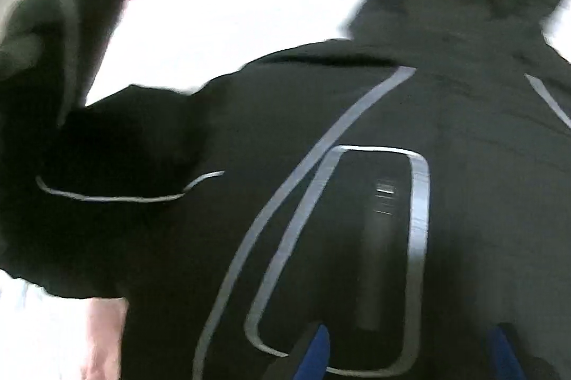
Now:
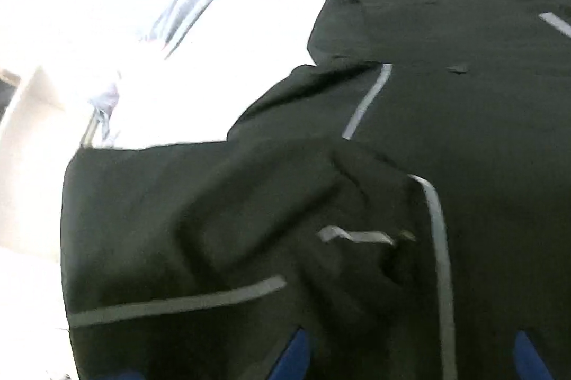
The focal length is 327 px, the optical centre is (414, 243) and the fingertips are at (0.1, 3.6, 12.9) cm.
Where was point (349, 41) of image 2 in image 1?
[380, 37]
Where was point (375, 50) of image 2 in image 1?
[400, 53]
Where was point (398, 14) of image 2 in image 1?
[424, 33]
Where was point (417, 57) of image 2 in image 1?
[430, 71]
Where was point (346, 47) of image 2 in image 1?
[375, 40]
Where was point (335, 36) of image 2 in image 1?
[369, 27]
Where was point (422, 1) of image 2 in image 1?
[446, 31]
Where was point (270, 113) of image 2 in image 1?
[293, 66]
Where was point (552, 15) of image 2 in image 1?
[535, 78]
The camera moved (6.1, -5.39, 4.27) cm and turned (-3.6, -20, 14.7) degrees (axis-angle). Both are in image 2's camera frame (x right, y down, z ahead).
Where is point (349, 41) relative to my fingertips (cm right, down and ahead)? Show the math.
Same point in image 1: (380, 37)
Lens distortion: too large to triangulate
Depth ≈ 22.9 cm
Right of the camera ≈ -5.4 cm
Down from the camera ≈ -16.7 cm
From the fingertips = (right, down, depth) - fingertips = (-5.4, -16.7, 22.9) - (0.1, 3.6, 12.9) = (-5.5, -20.3, 10.0) cm
Between the fingers? no
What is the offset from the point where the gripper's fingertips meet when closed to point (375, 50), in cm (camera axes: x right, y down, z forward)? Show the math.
Same point in image 1: (400, 53)
Lens distortion: too large to triangulate
Depth ≈ 22.0 cm
Right of the camera ≈ -3.0 cm
Down from the camera ≈ -15.0 cm
From the fingertips = (right, down, depth) - fingertips = (-3.0, -15.0, 22.0) - (0.1, 3.6, 12.9) = (-3.1, -18.6, 9.1) cm
Between the fingers? no
